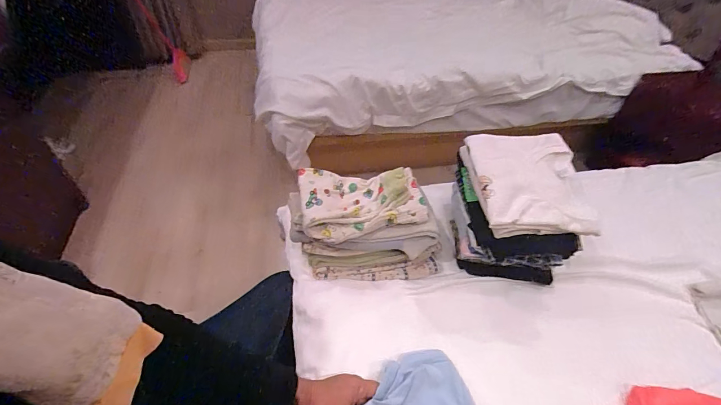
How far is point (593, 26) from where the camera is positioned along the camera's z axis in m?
1.901

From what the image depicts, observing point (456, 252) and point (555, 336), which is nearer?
point (555, 336)

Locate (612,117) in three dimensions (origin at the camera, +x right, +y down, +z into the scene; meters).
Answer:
(1.306, -0.442, 1.757)

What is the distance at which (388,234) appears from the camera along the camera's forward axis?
2.126ft

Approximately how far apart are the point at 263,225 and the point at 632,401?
1351mm

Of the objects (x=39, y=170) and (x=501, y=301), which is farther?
(x=39, y=170)

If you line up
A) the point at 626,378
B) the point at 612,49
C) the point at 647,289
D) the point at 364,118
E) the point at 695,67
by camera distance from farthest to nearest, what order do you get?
the point at 612,49, the point at 695,67, the point at 364,118, the point at 647,289, the point at 626,378

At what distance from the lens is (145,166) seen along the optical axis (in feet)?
5.574

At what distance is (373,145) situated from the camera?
4.981 feet

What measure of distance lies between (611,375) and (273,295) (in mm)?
613

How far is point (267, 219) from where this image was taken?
1.543 m

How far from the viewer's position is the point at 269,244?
1.518m

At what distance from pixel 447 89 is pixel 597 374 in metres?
1.090

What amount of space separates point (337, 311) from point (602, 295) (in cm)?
53.6

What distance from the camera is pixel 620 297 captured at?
687mm

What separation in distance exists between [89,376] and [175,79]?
7.926ft

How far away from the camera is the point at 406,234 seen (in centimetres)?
65.0

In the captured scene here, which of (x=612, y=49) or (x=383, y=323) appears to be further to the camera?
(x=612, y=49)

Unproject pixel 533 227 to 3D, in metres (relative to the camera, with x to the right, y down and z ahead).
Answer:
(0.296, 0.042, 0.579)

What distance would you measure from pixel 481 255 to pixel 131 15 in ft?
8.134

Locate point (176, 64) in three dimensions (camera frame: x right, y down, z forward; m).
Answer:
(-1.189, -0.890, 2.192)

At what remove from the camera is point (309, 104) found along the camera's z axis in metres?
1.270

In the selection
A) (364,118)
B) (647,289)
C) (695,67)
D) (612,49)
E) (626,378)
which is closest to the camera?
(626,378)
